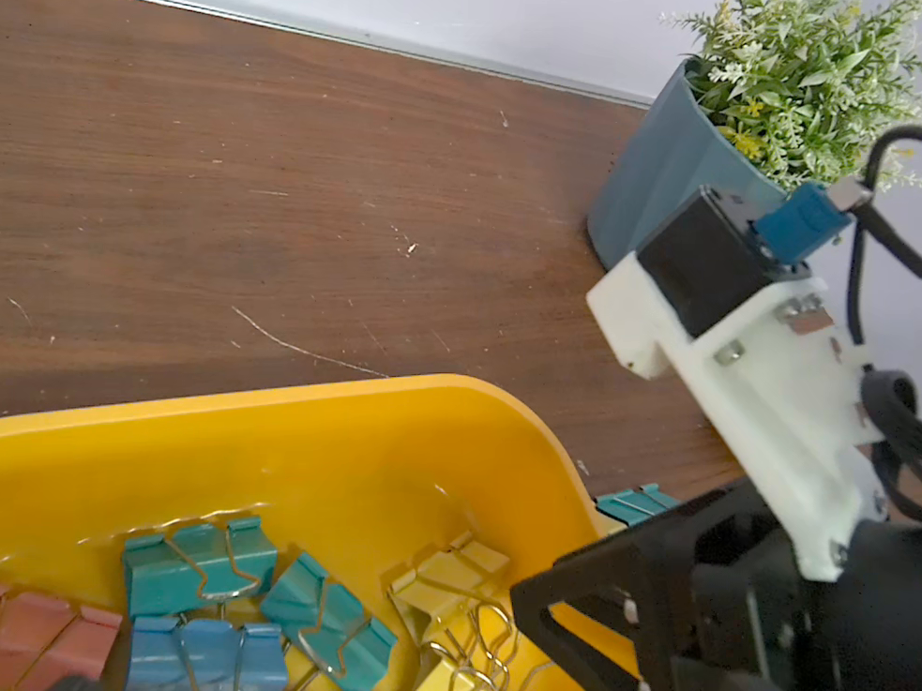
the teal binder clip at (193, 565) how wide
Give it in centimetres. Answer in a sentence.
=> In reality, the teal binder clip at (193, 565) is 3.0 centimetres wide.
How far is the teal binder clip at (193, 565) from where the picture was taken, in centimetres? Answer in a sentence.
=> The depth at the teal binder clip at (193, 565) is 23.1 centimetres.
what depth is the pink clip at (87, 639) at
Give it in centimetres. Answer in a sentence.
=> The distance from the camera to the pink clip at (87, 639) is 20.7 centimetres.
